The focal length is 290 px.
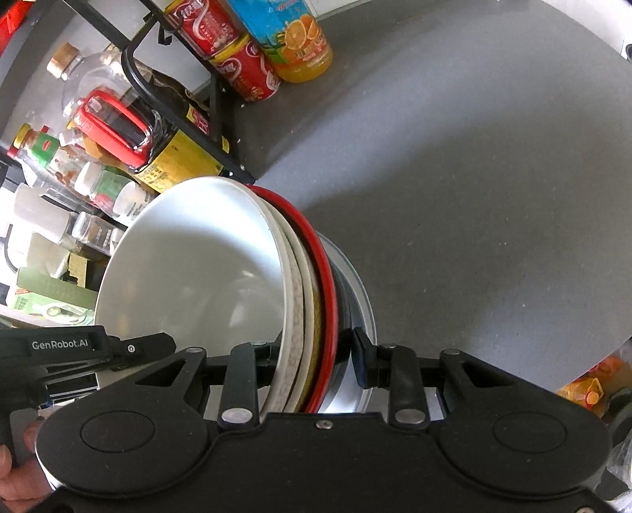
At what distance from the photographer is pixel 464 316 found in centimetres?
19.6

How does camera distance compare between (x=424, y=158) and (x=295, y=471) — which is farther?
(x=424, y=158)

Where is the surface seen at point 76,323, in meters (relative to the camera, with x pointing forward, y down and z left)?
(0.365, 0.106, 0.431)

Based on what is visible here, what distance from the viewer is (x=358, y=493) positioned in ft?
0.121

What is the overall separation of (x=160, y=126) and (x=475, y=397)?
29.7cm

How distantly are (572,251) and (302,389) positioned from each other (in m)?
0.226

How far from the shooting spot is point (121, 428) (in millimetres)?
43

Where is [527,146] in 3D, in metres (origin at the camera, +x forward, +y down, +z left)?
(0.208, -0.107, -0.187)

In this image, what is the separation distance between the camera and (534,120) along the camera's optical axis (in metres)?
0.211

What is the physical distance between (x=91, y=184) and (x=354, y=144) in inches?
11.73

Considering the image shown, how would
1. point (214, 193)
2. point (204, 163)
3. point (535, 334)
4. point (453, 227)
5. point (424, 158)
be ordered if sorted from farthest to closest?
1. point (204, 163)
2. point (424, 158)
3. point (453, 227)
4. point (535, 334)
5. point (214, 193)

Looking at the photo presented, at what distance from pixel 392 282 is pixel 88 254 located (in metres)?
0.417

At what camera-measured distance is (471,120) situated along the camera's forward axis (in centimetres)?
23.7

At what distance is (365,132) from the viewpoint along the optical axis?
277mm

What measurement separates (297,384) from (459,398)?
0.177 ft

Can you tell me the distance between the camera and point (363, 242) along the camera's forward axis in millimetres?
243

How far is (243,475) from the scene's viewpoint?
0.040 meters

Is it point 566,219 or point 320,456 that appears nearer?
point 320,456

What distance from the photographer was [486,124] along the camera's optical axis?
0.230m

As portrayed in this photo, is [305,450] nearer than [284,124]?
Yes

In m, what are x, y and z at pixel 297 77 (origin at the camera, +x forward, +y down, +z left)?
(0.330, -0.242, 0.036)

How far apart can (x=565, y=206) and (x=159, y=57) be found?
0.496 meters

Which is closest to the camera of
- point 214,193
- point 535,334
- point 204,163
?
point 214,193
